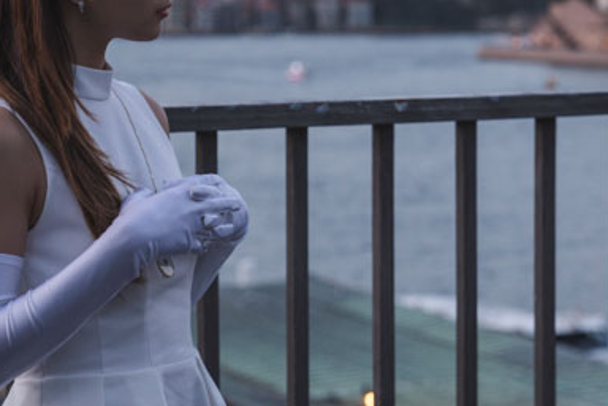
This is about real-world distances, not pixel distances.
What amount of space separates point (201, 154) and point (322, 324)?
52.6 ft

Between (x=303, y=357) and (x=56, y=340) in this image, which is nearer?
(x=56, y=340)

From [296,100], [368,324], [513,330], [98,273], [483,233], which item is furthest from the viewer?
[483,233]

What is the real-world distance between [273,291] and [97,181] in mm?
17969

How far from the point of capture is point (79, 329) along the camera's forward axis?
1119 millimetres

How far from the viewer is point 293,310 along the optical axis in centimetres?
162

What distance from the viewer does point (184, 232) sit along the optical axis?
3.59 ft

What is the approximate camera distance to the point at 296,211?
62.8 inches

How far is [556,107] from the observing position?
1672 millimetres

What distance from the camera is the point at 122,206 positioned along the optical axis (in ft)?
3.67

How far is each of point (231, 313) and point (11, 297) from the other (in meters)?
17.5

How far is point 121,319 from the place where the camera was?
1145 mm

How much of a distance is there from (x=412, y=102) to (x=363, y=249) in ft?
89.0

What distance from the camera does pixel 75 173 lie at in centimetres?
112

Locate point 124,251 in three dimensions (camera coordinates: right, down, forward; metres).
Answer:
(-0.14, 0.04, 1.07)

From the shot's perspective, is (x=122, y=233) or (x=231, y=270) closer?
(x=122, y=233)

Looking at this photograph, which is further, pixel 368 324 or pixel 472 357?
pixel 368 324

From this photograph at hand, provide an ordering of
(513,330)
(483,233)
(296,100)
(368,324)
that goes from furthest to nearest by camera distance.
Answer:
(483,233) > (513,330) > (368,324) > (296,100)

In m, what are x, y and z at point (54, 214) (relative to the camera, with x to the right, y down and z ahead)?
(-0.20, 0.01, 1.13)

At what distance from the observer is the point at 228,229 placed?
1123 mm

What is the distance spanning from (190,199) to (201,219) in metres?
0.02

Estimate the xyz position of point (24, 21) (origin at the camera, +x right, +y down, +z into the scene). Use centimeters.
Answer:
(-23, -15, 115)

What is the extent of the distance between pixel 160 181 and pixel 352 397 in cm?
1229
